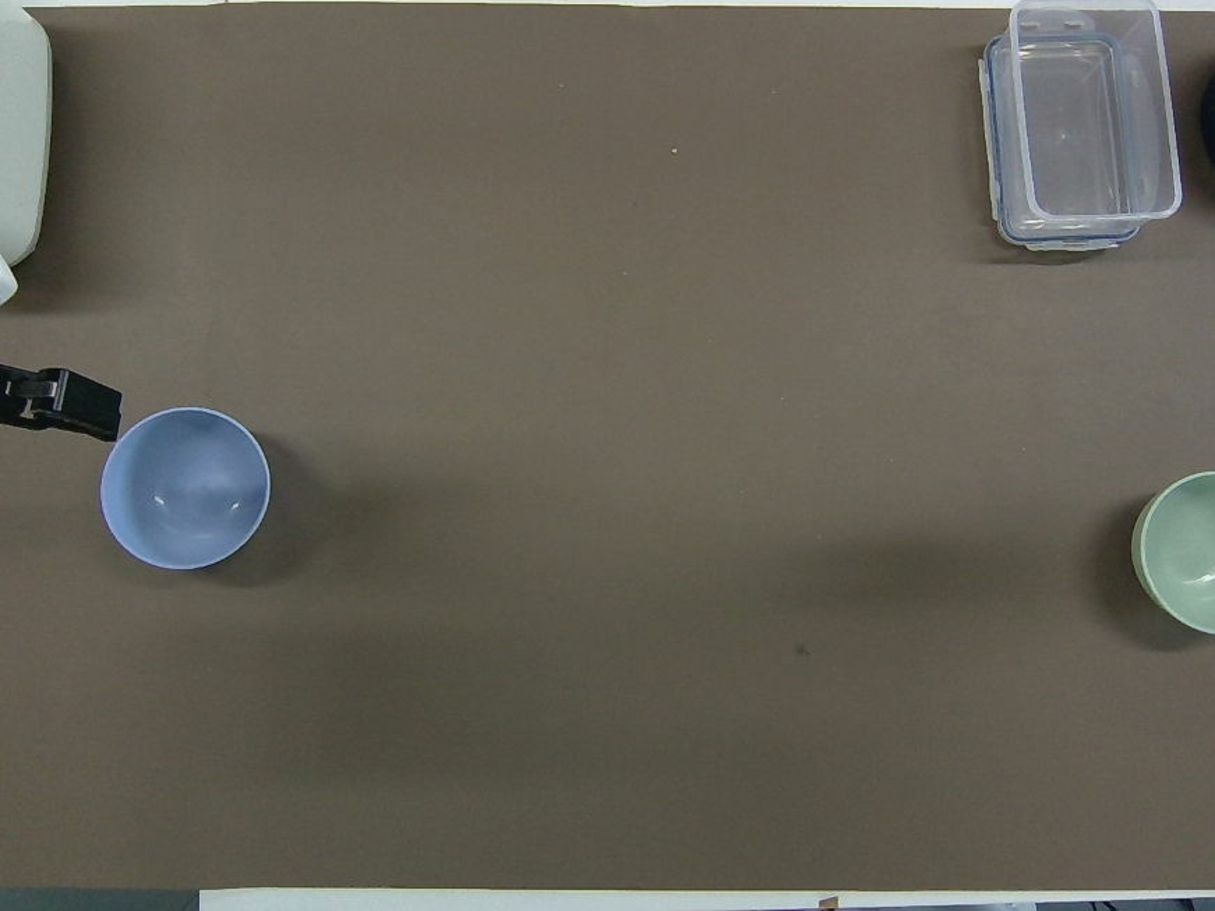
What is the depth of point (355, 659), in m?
0.838
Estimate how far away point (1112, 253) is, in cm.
87.6
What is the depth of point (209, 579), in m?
0.837
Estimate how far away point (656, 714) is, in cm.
83.0
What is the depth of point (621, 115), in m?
0.891
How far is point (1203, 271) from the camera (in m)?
0.875
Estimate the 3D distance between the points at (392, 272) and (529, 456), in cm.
21.2
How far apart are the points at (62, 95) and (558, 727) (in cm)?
73.6
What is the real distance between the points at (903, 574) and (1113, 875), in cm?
30.5
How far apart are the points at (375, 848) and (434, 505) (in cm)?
29.4
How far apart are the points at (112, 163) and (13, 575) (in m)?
0.381
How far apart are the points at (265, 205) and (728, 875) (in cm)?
72.3
